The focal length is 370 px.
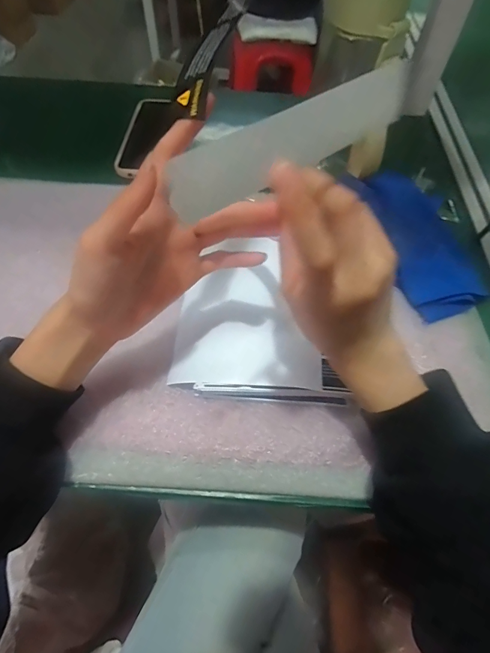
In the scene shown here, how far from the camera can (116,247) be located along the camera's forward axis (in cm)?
20.0

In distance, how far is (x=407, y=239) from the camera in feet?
1.306

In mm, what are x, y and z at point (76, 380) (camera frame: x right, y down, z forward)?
(-116, 37, 256)

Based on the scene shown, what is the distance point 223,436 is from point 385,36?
0.381m

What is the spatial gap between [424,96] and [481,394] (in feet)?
1.511

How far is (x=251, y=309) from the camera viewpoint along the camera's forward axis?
33.3 cm

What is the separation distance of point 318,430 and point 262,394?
52mm

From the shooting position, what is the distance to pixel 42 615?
0.570m

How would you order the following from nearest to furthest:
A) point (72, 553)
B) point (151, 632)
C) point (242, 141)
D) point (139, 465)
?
point (242, 141), point (139, 465), point (151, 632), point (72, 553)

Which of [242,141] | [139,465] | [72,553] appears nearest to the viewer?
[242,141]

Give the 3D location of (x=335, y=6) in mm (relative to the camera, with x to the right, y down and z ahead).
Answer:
(85, -302, 351)

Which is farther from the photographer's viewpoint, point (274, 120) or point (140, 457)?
point (140, 457)

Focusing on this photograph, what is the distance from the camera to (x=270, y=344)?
311mm

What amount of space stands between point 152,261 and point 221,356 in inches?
4.31

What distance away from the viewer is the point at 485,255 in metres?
0.415

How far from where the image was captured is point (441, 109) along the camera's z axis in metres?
0.546

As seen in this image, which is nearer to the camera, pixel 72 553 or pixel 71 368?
pixel 71 368

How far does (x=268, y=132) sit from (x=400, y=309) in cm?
26.3

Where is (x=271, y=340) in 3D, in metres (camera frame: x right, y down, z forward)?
(0.022, 0.012, 0.313)

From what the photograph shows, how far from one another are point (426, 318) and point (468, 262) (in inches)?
3.95

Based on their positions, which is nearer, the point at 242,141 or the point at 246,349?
the point at 242,141

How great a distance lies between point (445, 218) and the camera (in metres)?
0.436

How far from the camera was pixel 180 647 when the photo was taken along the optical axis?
34.6 centimetres
